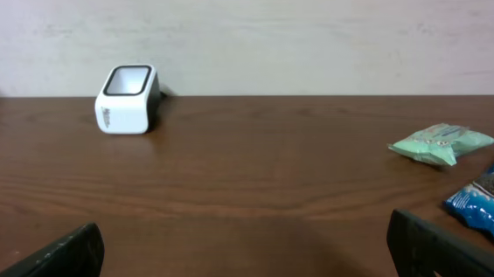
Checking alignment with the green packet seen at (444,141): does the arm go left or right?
right
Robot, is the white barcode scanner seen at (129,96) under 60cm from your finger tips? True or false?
true
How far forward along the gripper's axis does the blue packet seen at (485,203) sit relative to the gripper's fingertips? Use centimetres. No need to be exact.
about 17cm
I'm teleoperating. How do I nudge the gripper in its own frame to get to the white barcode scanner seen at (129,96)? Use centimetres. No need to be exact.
left: 17cm; down: 6cm; forward: 36cm
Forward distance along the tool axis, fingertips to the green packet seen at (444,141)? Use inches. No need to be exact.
about 10in
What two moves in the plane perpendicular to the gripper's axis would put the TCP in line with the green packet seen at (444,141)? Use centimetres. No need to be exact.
right: 27cm; down: 9cm
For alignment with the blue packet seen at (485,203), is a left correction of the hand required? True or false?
false
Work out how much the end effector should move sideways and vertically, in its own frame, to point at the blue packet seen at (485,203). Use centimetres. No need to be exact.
right: 25cm; down: 11cm
